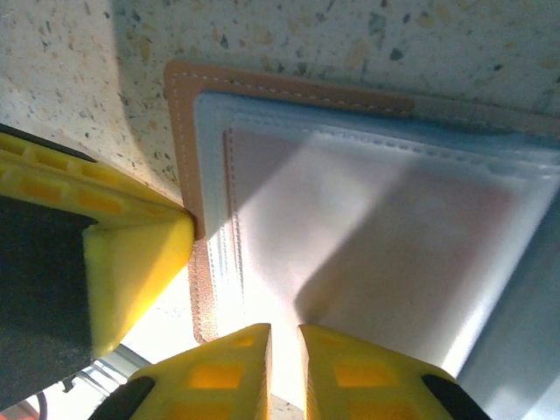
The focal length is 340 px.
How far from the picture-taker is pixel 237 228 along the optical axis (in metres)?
0.092

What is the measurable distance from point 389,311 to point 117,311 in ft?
0.204

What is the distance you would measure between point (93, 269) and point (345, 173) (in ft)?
0.180

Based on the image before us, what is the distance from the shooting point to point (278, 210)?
0.081 metres

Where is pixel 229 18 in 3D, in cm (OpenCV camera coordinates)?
(-1.1, -4.1, 7.2)

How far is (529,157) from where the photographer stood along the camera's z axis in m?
0.052

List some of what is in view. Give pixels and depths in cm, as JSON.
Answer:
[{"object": "reddish credit card", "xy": [472, 206], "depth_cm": 5.8}]

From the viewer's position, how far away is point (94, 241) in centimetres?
6.8

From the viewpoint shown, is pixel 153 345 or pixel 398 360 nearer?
pixel 398 360

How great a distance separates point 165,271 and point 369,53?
73 millimetres

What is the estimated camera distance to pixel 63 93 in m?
0.109

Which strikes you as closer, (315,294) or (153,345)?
(315,294)

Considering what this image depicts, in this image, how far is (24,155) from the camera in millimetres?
86

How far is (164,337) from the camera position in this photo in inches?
6.40

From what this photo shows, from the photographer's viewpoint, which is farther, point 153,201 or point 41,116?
point 41,116

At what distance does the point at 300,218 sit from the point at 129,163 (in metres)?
0.065

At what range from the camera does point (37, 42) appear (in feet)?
0.339

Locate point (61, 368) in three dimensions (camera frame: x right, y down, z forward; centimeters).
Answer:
(-4.9, 3.5, 7.6)
